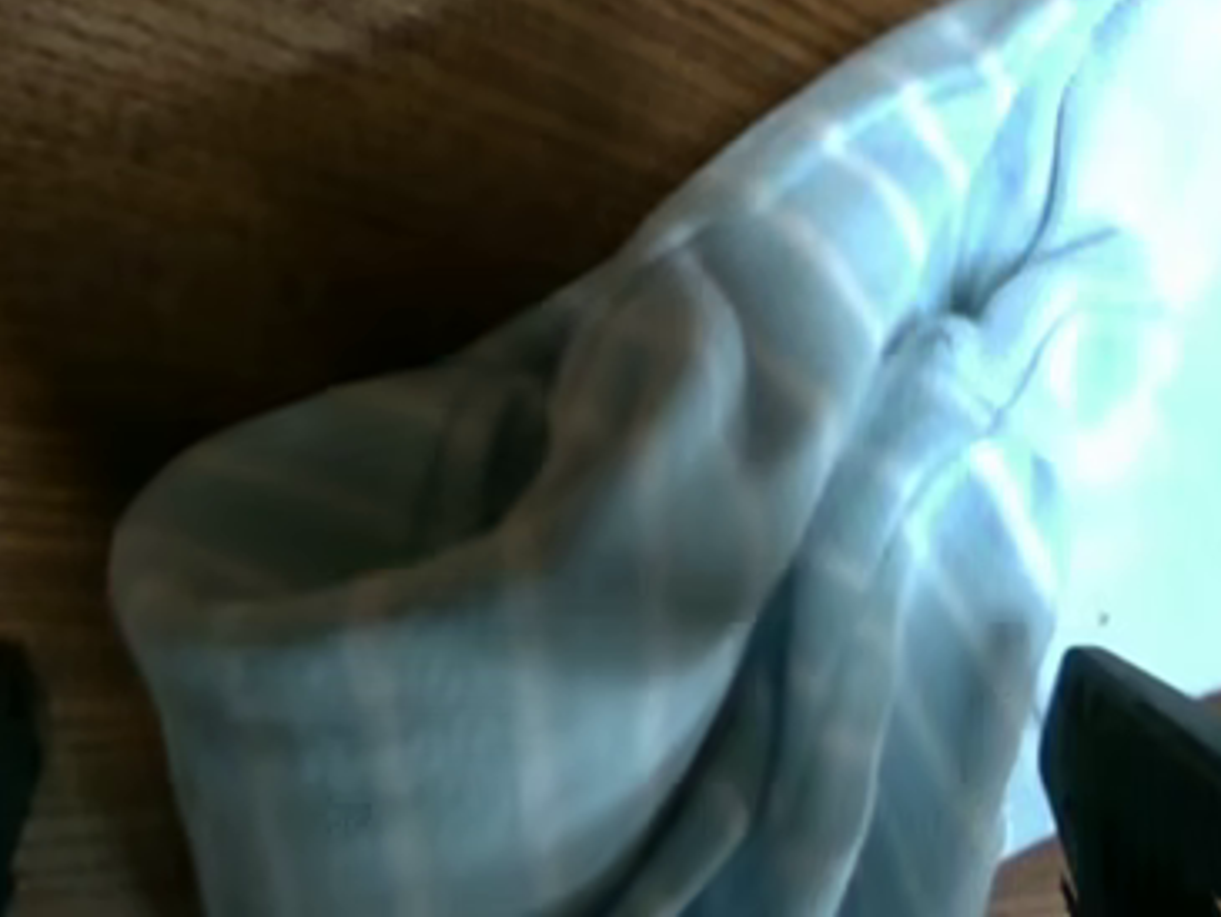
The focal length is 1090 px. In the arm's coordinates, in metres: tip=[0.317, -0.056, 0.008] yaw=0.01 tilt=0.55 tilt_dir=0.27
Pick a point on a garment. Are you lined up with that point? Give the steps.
Garment: at (603, 610)
Spot straight below the gripper: (533, 701)
Offset right in the image ~ 0.002 m
Offset up in the image ~ 0.013 m
Image right, in the arm's axes = (cos(yaw), sin(yaw)) = (cos(0.01), sin(0.01)) = (1.000, 0.010)
Image up, in the arm's axes = (-sin(yaw), cos(yaw)) = (-0.010, 1.000)
Move = offset right * image right + offset up * image up = 0.002 * (1.000, 0.010) + 0.013 * (-0.010, 1.000) = (0.002, 0.013) m
Goal = tip + move = (0.317, -0.056) + (0.002, 0.013) = (0.319, -0.043) m
Length of the move = sqrt(0.002**2 + 0.013**2) = 0.013 m
Lined up (within 0.02 m)? 0.013 < 0.02, so yes
